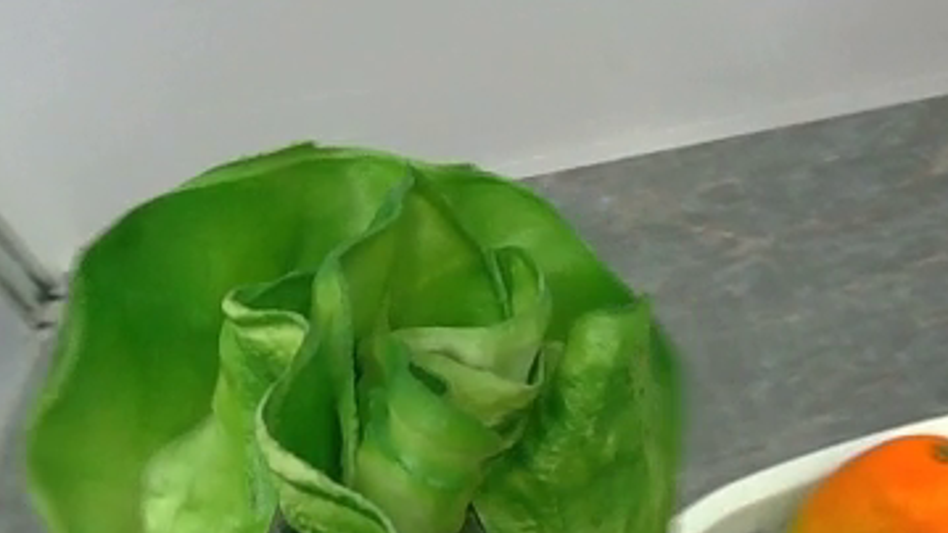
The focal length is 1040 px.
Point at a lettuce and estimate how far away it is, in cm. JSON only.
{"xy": [363, 346], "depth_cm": 12.5}
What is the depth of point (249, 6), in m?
0.639
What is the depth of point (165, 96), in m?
0.696
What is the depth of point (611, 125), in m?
0.670
